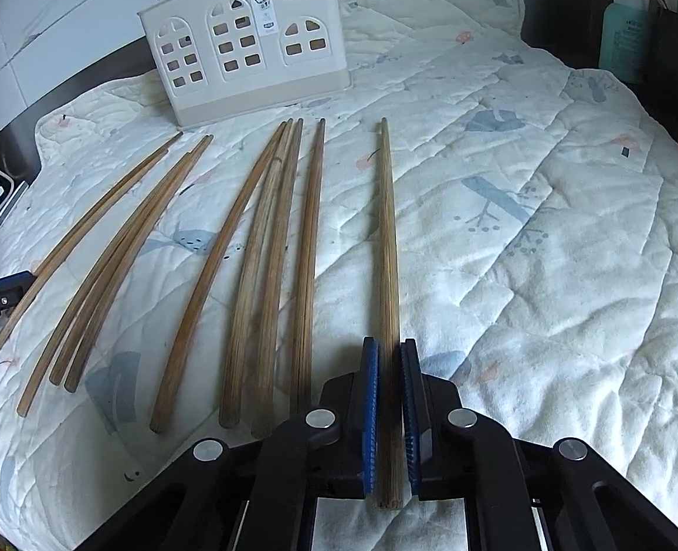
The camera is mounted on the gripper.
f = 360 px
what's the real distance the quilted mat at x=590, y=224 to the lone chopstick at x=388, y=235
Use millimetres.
approximately 101 mm

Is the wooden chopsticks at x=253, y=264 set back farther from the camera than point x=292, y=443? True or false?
true

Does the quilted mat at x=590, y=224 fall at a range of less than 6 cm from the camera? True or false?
false

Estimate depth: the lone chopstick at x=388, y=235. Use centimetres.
approximately 16.3 cm

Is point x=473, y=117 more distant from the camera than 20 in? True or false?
false

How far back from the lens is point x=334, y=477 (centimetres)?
approximately 6.4 cm

